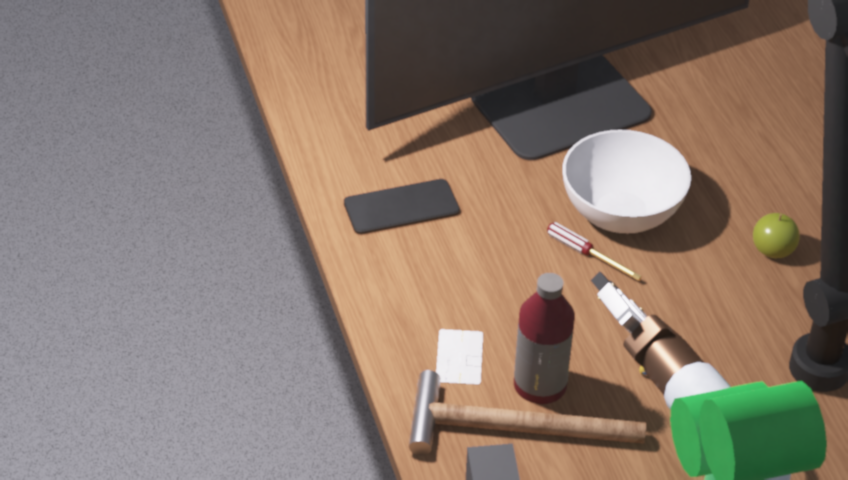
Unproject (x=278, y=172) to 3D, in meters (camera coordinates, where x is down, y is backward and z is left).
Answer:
(-0.129, -3.434, 0.278)

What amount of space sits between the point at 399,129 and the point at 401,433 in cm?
54.7

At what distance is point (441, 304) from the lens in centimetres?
227.8

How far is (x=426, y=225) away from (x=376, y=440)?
694 millimetres

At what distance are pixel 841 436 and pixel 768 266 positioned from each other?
28.7 cm

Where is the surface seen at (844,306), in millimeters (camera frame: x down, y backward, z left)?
(77, -2089, -489)

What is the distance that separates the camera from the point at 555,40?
2.456 meters

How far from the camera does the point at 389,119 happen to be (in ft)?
7.883

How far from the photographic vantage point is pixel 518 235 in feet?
7.776

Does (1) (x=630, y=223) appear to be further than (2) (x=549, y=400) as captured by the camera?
Yes

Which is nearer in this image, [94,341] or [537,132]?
[537,132]

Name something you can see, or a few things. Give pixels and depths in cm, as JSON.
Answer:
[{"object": "bowl", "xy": [625, 180], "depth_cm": 243.5}, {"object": "card", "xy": [459, 356], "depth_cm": 221.5}]

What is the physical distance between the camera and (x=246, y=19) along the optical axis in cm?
268.7

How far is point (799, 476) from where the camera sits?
82.43 inches

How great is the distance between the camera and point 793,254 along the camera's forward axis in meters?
2.355

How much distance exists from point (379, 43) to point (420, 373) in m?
0.438

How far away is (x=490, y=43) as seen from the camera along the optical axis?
7.872ft

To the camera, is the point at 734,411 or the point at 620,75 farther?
the point at 620,75
